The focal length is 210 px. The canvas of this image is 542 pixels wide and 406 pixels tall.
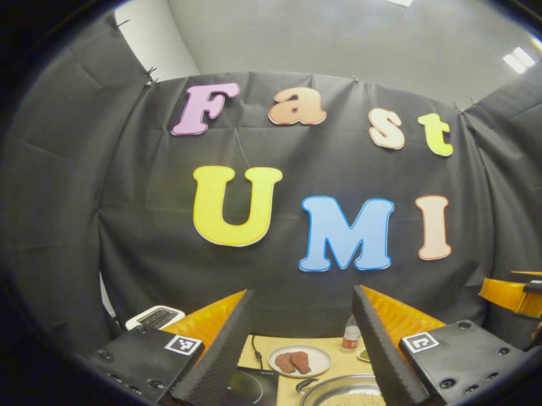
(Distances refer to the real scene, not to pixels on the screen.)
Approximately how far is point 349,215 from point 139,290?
1011mm

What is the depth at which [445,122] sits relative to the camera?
77.6 cm

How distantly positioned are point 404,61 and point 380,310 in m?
2.19

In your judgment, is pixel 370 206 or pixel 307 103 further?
pixel 307 103

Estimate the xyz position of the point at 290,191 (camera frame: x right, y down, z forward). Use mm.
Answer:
(73, -50, 775)

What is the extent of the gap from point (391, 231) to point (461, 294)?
62.6 centimetres

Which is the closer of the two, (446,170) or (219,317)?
(219,317)

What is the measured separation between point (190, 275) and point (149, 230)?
0.912ft

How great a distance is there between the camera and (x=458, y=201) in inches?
27.11

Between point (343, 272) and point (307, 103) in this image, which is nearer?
point (343, 272)

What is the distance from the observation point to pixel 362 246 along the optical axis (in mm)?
712

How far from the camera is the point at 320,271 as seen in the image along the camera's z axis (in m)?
0.72

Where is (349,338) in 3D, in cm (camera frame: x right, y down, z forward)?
(25.2, 54.8, 54.0)

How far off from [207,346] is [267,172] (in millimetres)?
747

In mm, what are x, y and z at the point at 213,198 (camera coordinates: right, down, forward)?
(-226, -19, 787)

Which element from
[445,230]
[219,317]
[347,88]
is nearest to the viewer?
[219,317]

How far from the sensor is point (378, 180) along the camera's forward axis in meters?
0.75

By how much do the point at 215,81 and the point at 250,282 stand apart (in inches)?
45.20

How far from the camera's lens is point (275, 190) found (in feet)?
2.56

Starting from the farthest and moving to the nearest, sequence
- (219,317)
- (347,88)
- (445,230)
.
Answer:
(347,88) → (445,230) → (219,317)

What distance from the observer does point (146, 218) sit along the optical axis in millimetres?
786

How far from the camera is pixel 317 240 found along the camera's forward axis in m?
0.73

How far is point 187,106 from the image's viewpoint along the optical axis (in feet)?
2.98
